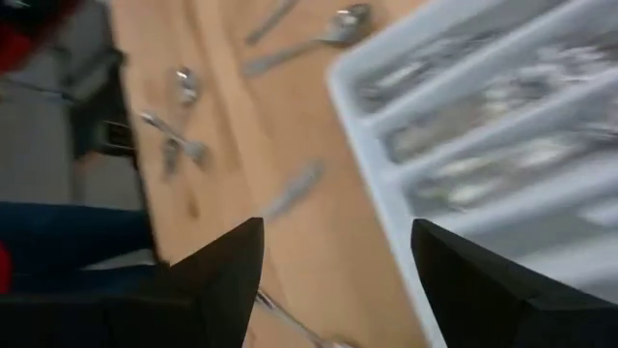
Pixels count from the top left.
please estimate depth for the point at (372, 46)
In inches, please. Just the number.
11.3
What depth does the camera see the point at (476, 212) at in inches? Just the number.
10.2
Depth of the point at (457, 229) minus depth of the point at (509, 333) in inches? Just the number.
7.8
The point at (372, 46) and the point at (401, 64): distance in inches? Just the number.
1.3
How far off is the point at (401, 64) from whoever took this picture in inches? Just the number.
11.7
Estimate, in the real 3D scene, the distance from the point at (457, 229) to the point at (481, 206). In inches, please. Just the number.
1.1
